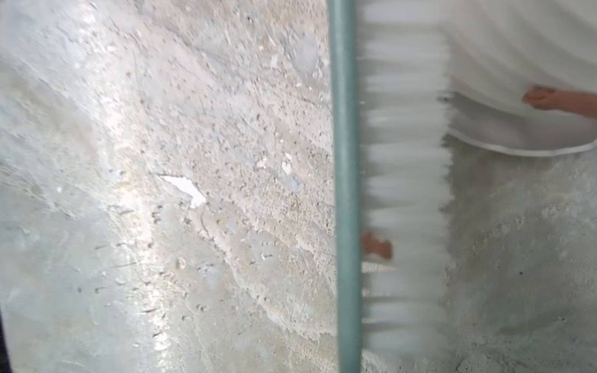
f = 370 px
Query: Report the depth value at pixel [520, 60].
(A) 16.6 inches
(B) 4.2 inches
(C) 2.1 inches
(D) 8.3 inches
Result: B
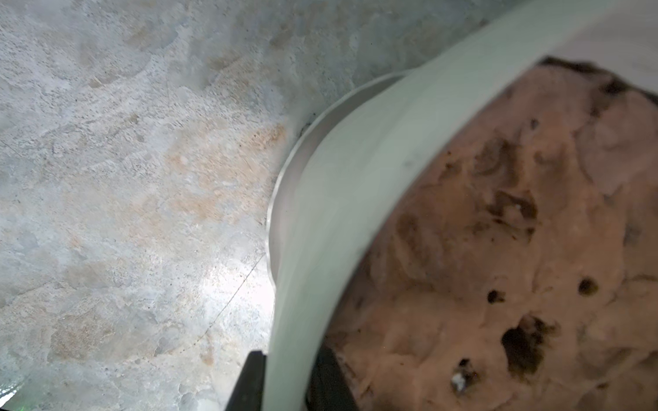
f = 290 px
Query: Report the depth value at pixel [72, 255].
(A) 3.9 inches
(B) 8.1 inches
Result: B
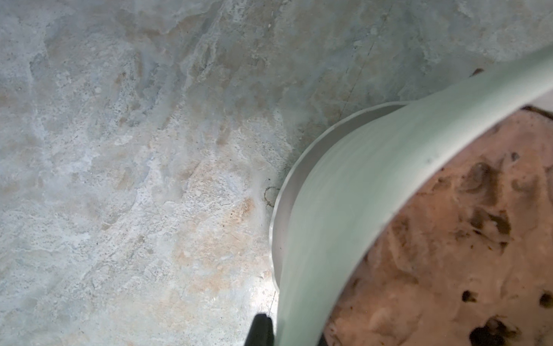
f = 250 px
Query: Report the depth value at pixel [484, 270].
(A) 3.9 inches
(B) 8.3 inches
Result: A
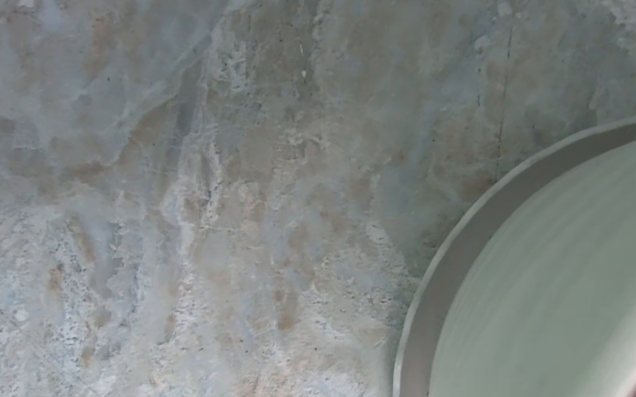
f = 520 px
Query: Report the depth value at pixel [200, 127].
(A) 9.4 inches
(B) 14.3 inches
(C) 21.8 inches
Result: A
